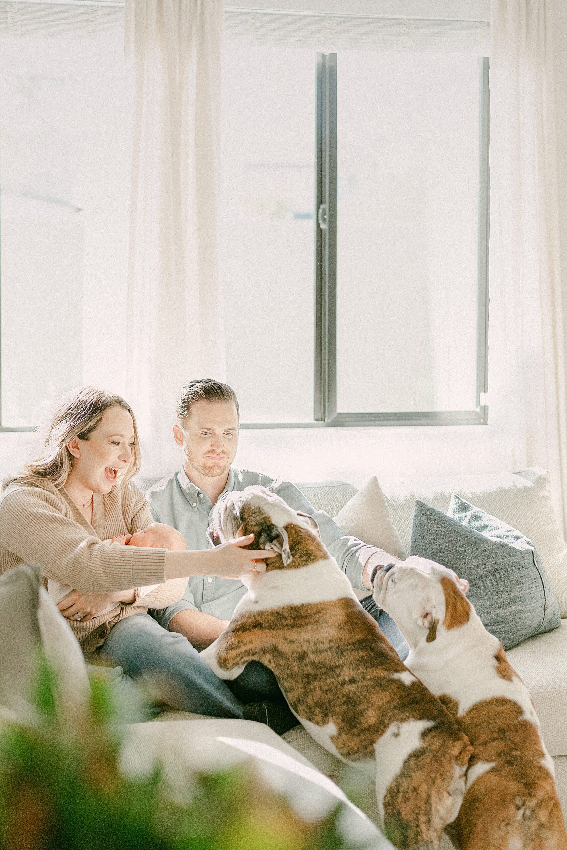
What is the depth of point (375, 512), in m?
2.584
